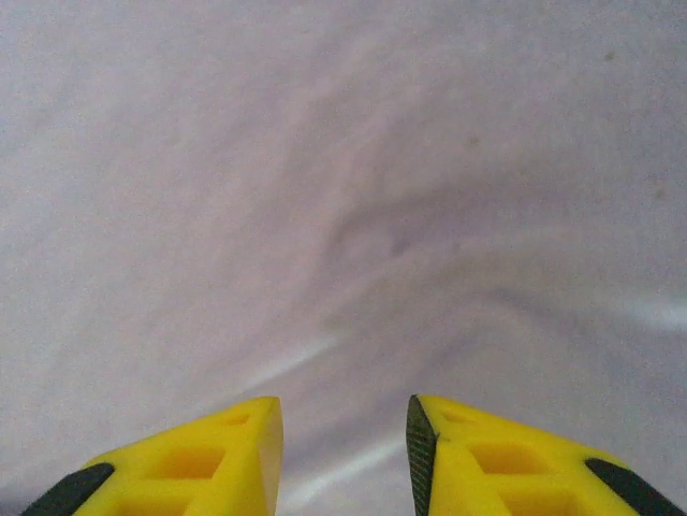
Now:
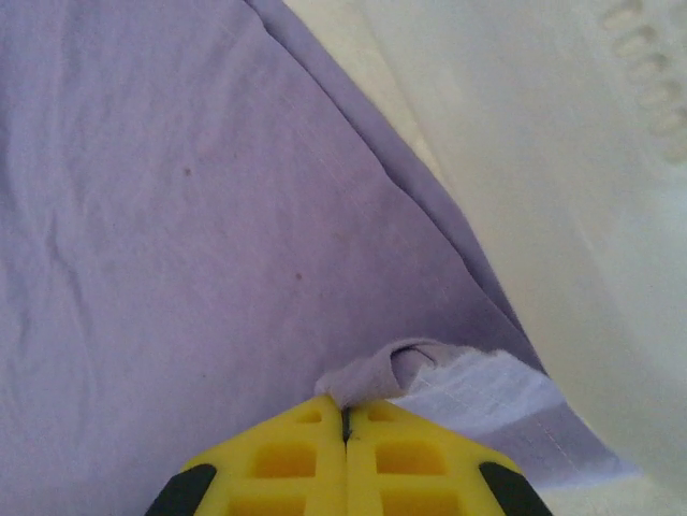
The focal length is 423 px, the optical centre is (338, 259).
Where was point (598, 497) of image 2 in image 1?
out of view
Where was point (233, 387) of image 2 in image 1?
[254, 253]
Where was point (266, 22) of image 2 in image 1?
out of view
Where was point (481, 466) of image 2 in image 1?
on the gripper
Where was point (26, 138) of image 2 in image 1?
out of view
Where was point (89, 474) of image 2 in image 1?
out of view
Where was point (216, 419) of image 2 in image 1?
[208, 298]
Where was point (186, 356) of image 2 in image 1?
[183, 186]
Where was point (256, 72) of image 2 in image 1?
out of view
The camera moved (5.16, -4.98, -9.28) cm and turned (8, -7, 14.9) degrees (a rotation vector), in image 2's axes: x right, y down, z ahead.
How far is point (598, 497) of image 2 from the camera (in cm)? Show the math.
In image 1: out of view, so can't triangulate
Depth ≈ 17.3 cm
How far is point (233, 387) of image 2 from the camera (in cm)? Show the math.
In image 1: (254, 253)
Lens distortion: small
Without the rotation = (254, 253) rotated by (-8, 7, -14.9) degrees = (315, 326)
Parallax in x = 315 - 233 = 82 px
Pixels from centre = 315 - 338 = -23 px
Depth = (focal length × move right - pixels from centre × move ahead) / parallax = (423 × 5.16 - (-23) × (-9.28)) / 82 = (2182.68 - 213.44) / 82 = 1969.24 / 82 = 24.0 cm
